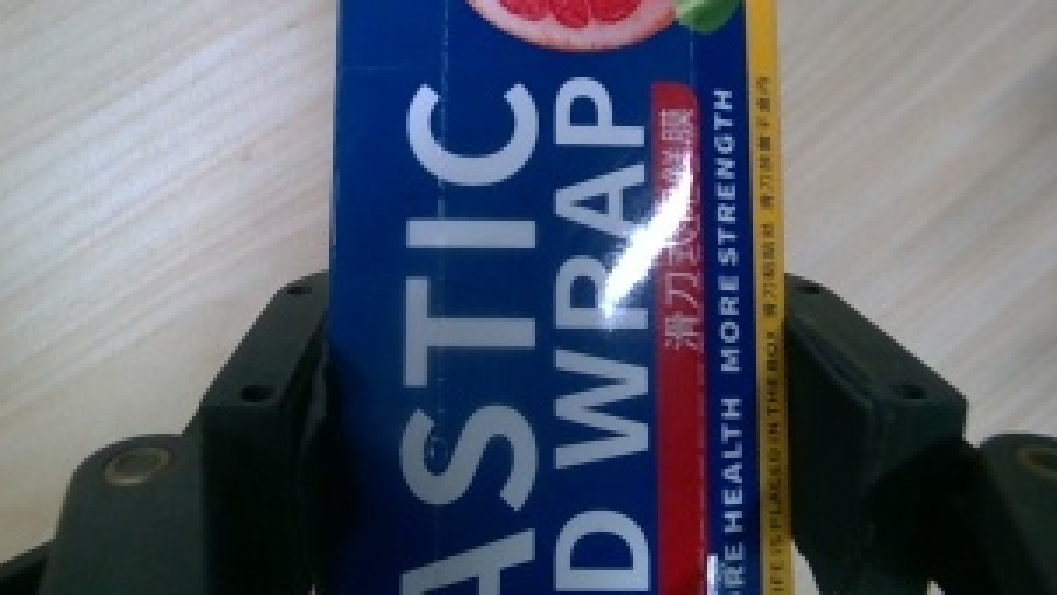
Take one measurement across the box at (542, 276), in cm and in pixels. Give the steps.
Physical size: about 5.1 cm
Edges: (334, 276), (778, 276)
Size in the image = 778 - 334 = 444 px
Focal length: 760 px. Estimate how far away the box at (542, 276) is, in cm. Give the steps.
Distance = focal length * physical size / size in the image = 760 * 5.1 / 444 = 8.7 cm
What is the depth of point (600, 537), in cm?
8.2
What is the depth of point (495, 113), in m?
0.09
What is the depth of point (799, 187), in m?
0.24
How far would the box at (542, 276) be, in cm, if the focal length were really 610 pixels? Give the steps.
Distance = focal length * physical size / size in the image = 610 * 5.1 / 444 = 7.0 cm
